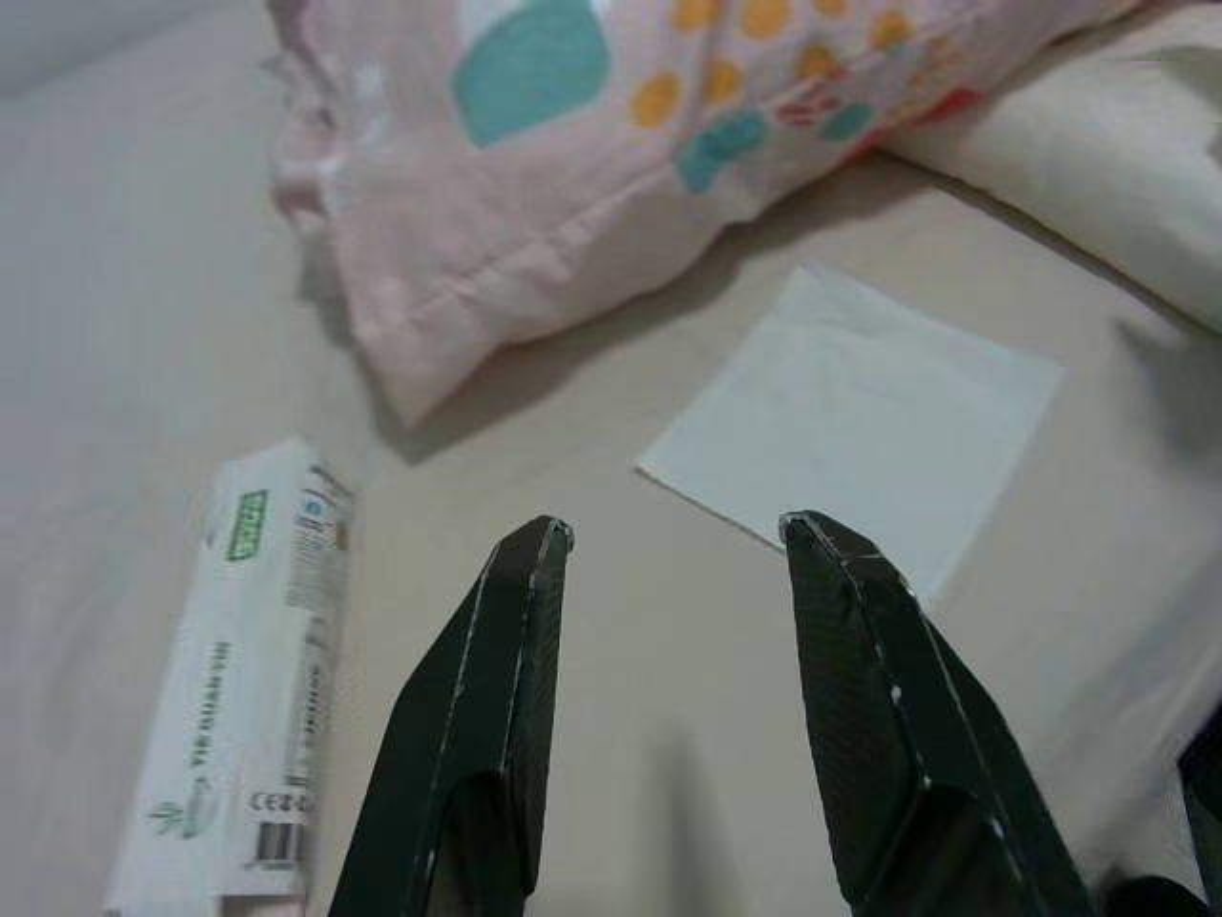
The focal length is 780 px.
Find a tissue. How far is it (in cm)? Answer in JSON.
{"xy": [860, 409], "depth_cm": 26.7}
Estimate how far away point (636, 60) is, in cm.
23.5
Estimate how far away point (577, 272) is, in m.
0.24
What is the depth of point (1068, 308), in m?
0.29
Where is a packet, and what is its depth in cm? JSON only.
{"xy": [239, 669], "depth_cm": 21.1}
